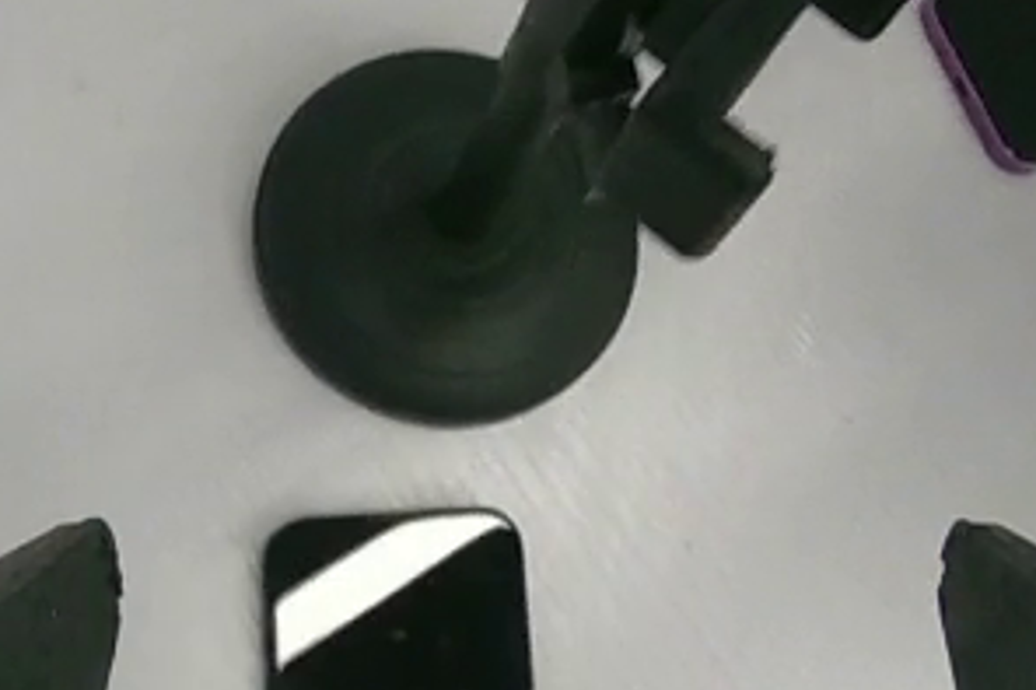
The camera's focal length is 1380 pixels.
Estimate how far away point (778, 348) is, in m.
0.422
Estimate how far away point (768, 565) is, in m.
0.408
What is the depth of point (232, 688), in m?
0.363
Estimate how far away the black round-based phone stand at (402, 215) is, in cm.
39.1
